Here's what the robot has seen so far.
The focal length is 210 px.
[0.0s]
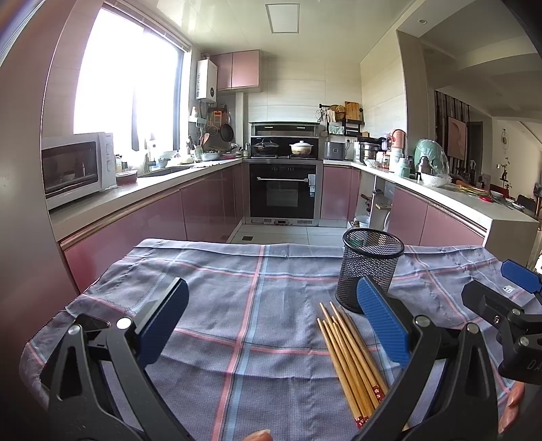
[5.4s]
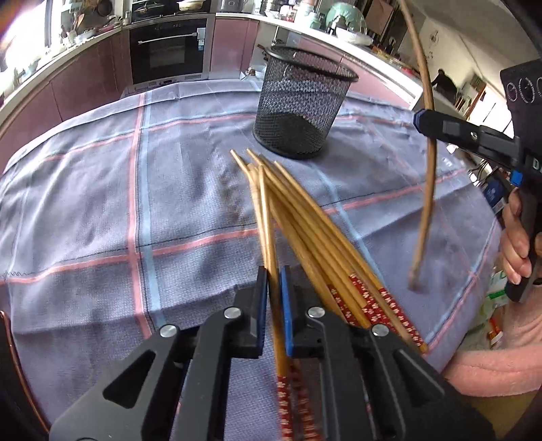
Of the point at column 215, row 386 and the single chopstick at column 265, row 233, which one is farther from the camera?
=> The single chopstick at column 265, row 233
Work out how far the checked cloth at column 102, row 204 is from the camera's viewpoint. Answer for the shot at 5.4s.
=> Approximately 5.2 inches
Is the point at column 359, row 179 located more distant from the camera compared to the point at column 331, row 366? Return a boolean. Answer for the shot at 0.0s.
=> True
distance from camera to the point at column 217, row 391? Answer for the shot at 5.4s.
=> Approximately 1.6 inches
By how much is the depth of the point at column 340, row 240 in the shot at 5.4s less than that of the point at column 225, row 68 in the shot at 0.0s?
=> 81.9 inches
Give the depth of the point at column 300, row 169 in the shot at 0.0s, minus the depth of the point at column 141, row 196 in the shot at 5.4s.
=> 85.5 inches
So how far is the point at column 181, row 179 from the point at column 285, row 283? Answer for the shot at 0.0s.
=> Approximately 35.9 inches
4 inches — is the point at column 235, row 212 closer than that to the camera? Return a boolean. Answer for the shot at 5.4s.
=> False
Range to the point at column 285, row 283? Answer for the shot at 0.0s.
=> Approximately 13.1 inches
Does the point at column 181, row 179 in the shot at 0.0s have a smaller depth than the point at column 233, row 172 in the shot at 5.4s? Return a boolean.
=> False
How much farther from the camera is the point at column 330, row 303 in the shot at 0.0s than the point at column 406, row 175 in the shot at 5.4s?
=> 1.5 inches
